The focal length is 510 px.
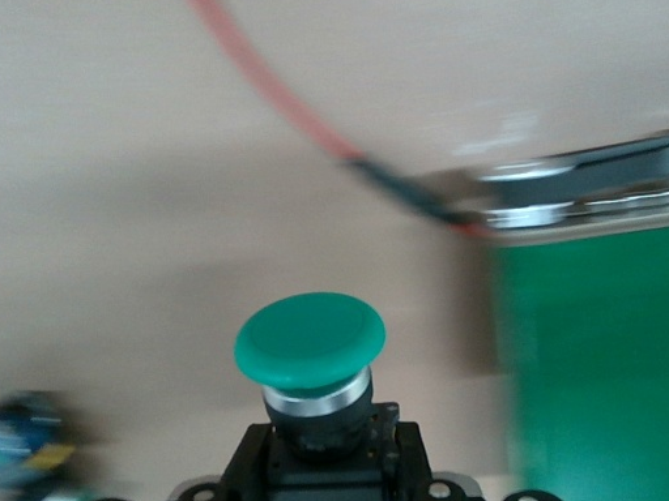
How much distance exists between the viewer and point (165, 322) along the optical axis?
0.276m

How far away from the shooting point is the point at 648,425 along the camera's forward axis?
20.2 centimetres

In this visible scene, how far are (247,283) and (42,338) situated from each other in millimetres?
120

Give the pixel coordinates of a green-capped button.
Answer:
(312, 372)

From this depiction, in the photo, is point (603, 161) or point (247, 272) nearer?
point (603, 161)

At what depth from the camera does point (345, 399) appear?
0.415 feet

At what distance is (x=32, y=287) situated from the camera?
0.273 meters

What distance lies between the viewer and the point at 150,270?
26.7 cm

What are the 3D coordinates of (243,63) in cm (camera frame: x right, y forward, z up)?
(-4.0, 23.1, 8.4)

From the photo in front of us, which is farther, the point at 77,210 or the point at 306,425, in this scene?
the point at 77,210

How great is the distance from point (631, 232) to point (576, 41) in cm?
9.6

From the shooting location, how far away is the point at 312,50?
0.227 m

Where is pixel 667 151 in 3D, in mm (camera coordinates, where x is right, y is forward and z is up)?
(128, 186, 38)

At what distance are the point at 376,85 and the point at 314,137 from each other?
0.123 feet

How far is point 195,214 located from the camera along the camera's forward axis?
0.255 m

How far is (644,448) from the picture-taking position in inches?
8.09

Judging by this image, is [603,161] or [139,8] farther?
[139,8]

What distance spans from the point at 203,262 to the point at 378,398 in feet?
0.401
